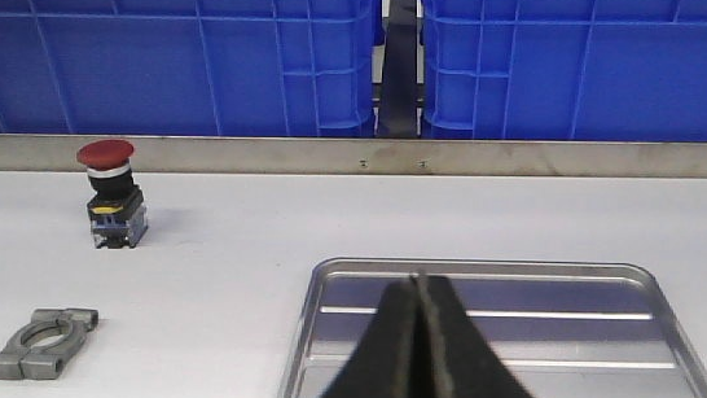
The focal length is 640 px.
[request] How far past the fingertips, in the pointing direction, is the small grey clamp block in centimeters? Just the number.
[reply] 19.9
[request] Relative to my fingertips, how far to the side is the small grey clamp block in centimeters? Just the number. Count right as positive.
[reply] -22.0
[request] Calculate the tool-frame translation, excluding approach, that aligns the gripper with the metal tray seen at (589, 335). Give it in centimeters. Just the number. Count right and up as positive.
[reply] +11.0, -17.6
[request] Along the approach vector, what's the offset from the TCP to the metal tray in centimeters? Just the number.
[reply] 23.8
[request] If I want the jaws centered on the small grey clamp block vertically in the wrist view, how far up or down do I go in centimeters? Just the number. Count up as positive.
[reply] -16.6
